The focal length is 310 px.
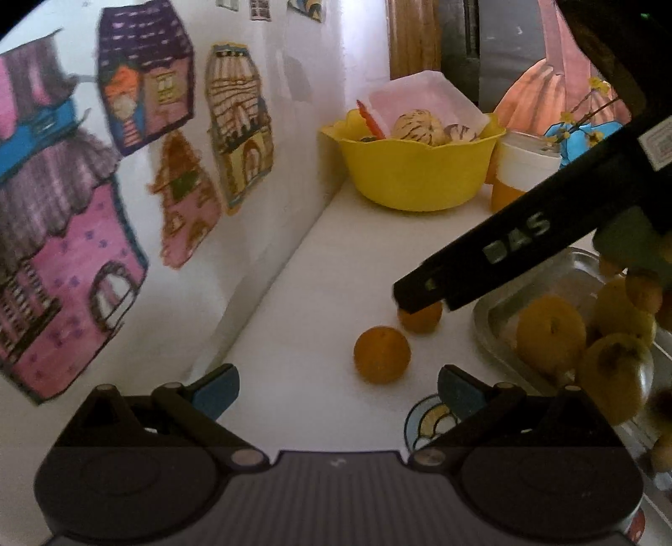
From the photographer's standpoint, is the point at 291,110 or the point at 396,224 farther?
the point at 396,224

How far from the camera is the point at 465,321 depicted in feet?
0.672

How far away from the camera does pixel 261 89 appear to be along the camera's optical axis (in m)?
0.181

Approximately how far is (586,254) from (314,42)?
365mm

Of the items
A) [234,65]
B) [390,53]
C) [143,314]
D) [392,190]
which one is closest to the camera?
[143,314]

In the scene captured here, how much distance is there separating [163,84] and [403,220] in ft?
0.906

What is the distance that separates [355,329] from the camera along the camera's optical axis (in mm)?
205

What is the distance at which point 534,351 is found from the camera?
0.153 metres

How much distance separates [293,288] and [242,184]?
3.79 inches

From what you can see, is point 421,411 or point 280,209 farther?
point 280,209

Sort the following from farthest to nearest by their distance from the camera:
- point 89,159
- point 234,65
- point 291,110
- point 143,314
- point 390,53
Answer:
point 390,53, point 291,110, point 234,65, point 143,314, point 89,159

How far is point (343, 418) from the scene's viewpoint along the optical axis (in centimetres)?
15.4

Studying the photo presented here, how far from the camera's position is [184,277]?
12.9cm

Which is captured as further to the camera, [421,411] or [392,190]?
[392,190]

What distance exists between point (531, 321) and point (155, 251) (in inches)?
7.76

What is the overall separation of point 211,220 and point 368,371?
0.112 metres

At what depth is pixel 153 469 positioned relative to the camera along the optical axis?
0.047m

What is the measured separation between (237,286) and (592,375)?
20.6 centimetres

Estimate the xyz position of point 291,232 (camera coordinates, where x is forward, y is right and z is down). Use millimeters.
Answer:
(279, -43, -54)

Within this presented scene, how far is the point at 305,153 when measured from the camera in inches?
11.26

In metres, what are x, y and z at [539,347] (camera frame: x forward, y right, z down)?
(0.150, 0.116, 0.033)

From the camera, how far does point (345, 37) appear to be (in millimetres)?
346

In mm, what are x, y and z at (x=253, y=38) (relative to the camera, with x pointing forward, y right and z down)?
(154, -58, -172)
